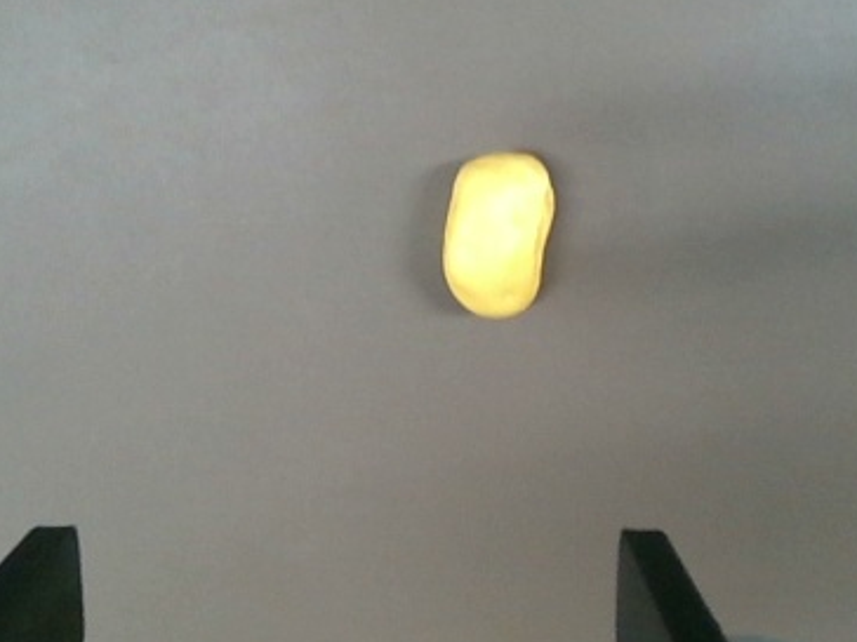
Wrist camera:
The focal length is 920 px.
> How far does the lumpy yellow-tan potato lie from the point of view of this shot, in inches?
about 19.4 inches
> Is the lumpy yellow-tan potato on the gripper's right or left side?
right
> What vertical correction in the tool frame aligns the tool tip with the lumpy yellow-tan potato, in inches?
2.5 inches up
